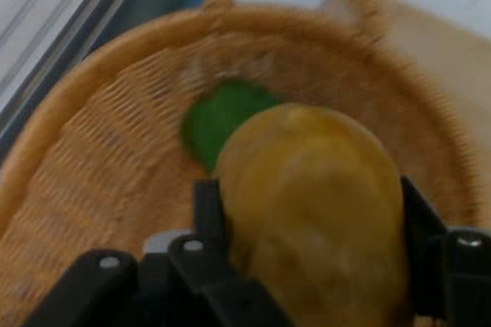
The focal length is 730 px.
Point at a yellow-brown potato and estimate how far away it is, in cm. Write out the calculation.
Position in the image: (309, 183)
Edge pixels: (228, 224), (402, 212)
Apparent span = sqrt((402 - 228)^2 + (224 - 212)^2) = 174 px
True span ≈ 3.8 cm
Depth = focal length * true span / apparent span = 730 * 3.8 / 174 = 15.9 cm
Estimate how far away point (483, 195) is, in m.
0.406
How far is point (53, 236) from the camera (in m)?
0.443
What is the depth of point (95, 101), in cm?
44.8
